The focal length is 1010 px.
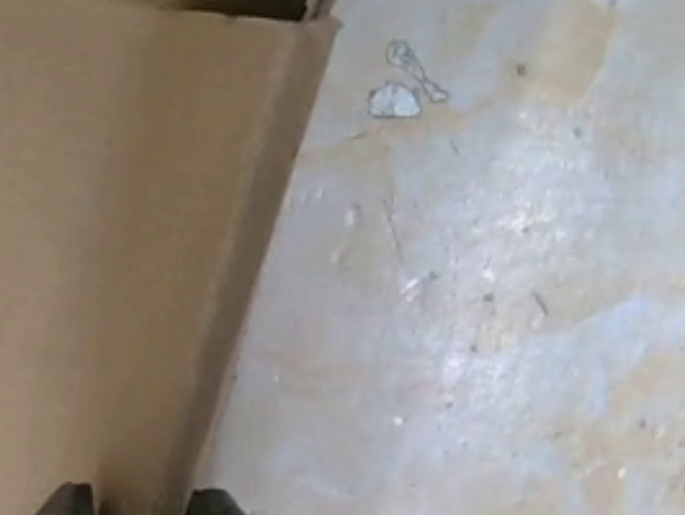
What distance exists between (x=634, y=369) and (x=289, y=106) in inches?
3.04

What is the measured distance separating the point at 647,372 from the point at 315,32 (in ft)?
0.274

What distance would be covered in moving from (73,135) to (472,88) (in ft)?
0.216

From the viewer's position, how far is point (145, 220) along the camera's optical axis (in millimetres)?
172

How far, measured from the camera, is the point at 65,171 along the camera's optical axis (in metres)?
0.169

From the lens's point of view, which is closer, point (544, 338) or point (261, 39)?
point (261, 39)

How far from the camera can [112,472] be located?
17.3 cm

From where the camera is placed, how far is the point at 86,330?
6.87 inches

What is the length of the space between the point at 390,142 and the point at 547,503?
0.239 feet

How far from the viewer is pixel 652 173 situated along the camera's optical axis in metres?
0.179

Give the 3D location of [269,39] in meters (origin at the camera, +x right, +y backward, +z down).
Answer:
(-0.012, -0.160, -0.033)

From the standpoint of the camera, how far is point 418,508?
19.0 cm

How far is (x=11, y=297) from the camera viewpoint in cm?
17.2

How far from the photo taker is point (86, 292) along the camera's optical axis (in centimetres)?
17.3

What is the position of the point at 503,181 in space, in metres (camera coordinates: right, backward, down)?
(0.026, -0.178, -0.012)

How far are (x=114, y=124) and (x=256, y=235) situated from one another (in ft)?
0.100

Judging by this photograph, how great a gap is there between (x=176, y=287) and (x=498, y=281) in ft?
0.182

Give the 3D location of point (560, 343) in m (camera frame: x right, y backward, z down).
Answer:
(0.037, -0.185, 0.015)

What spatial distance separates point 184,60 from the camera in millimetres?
168

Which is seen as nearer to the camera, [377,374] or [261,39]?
[261,39]
